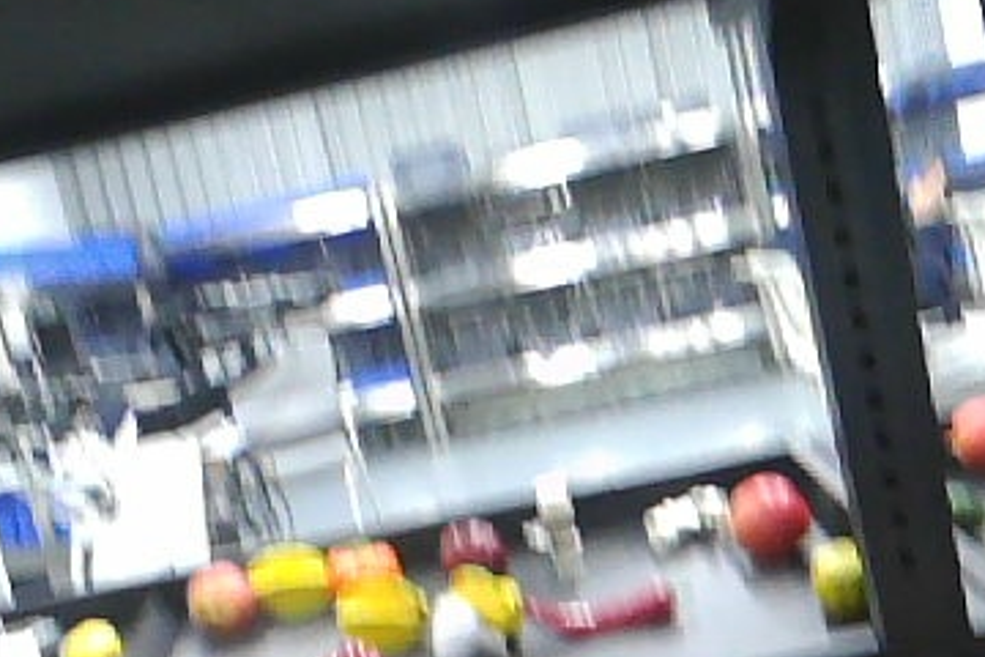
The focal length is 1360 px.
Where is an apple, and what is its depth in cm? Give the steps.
Pixel: (220, 592)
Endpoints: (209, 564), (232, 634)
Span in the image = √((232 − 209)² + (634 − 564)²) = 74 px
Actual span ≈ 8.6 cm
Distance = focal length × actual span ÷ span in the image = 1360 × 8.6 ÷ 74 = 158.1 cm
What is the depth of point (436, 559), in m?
1.618
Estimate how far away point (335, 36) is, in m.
1.173
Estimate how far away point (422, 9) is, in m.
1.145
